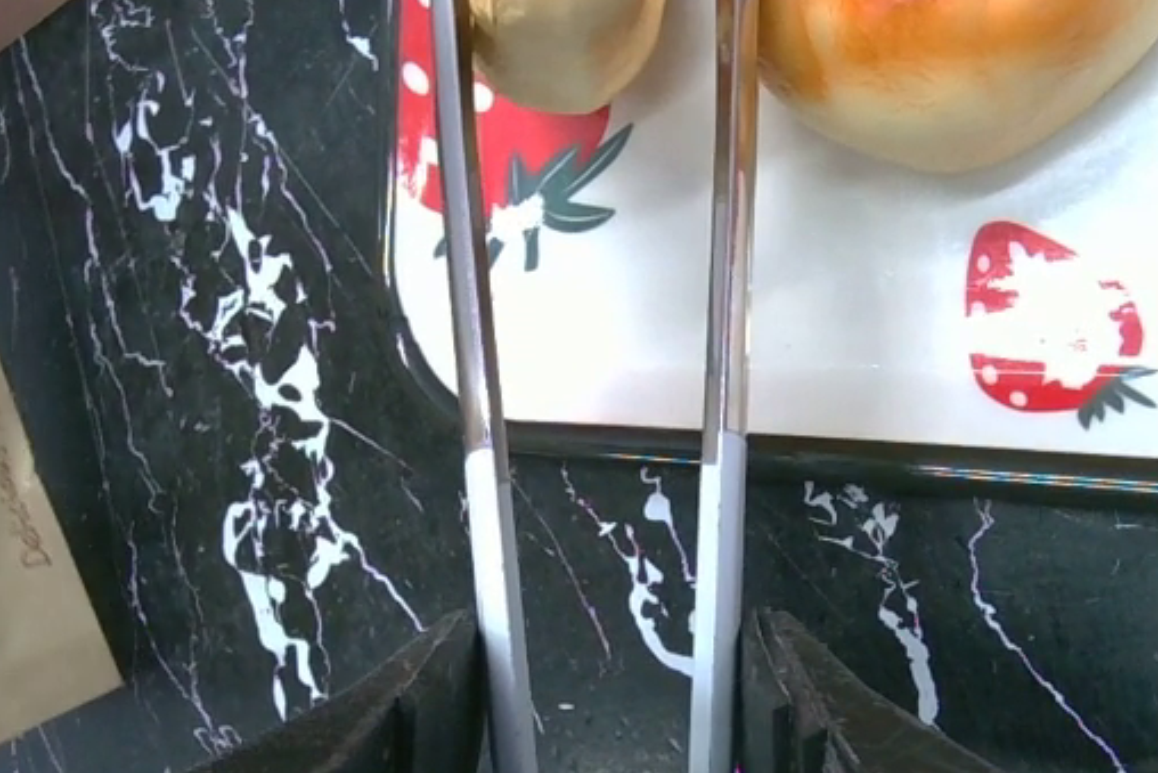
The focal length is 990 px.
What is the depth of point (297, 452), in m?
0.29
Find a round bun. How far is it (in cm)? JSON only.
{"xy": [935, 58], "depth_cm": 15.5}
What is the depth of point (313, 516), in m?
0.29
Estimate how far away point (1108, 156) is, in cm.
17.7
